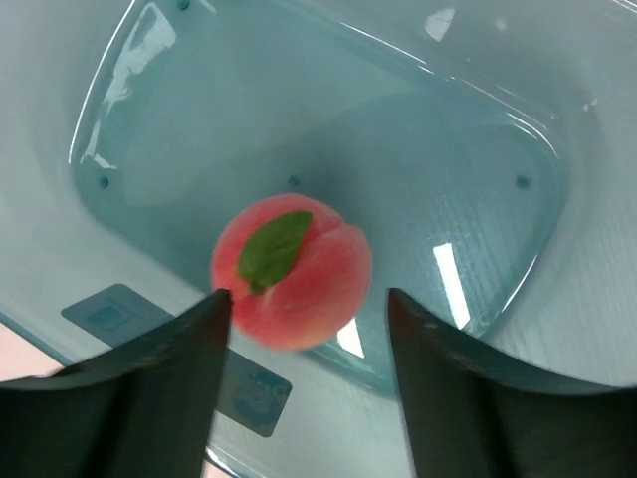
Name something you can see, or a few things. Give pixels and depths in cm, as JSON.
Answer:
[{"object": "teal tub", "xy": [418, 149], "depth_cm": 23.0}, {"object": "pinkish peach", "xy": [293, 271], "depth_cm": 15.6}]

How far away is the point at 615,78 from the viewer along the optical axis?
204 mm

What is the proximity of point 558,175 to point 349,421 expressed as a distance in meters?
0.193

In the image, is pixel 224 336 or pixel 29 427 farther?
pixel 224 336

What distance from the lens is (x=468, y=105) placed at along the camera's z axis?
0.223 meters

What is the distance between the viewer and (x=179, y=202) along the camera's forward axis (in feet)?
0.840

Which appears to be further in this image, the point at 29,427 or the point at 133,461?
the point at 133,461

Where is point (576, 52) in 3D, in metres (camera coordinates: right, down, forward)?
(0.137, -0.101, 0.204)

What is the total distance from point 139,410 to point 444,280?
19.6 centimetres

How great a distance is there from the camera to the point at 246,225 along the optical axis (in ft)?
0.555

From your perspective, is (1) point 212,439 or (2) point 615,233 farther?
(2) point 615,233

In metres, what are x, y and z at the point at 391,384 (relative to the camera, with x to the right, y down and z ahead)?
(0.046, 0.090, 0.244)

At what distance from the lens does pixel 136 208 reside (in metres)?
0.261

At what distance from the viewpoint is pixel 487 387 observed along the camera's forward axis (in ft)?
0.214

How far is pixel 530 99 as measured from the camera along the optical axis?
0.689ft

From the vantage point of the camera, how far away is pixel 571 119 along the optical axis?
207 millimetres

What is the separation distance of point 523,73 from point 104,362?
233mm

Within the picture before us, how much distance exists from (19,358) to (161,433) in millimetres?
283
